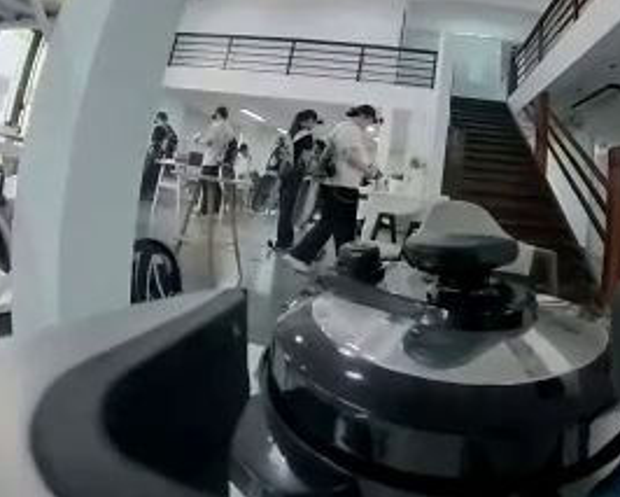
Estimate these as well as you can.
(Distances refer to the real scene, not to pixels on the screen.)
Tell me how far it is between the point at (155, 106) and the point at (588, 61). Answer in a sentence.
The point at (155, 106) and the point at (588, 61) sit about 12.2ft from each other.
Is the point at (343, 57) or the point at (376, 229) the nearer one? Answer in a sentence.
When the point at (343, 57) and the point at (376, 229) are compared by distance to the camera, the closer is the point at (376, 229).
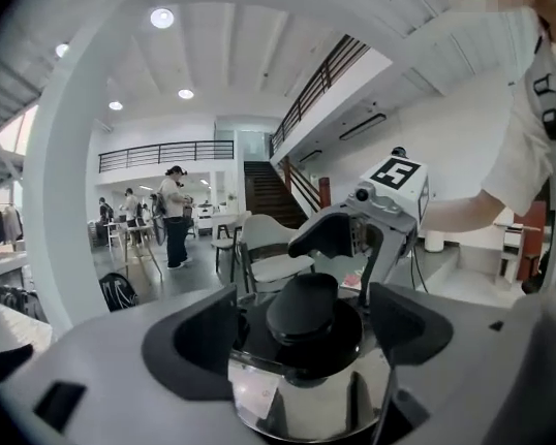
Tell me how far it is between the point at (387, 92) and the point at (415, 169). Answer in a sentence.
The point at (387, 92) and the point at (415, 169) sit about 9.5ft from each other.
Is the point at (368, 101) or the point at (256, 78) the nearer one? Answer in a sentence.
When the point at (368, 101) and the point at (256, 78) are compared by distance to the camera, the closer is the point at (368, 101).
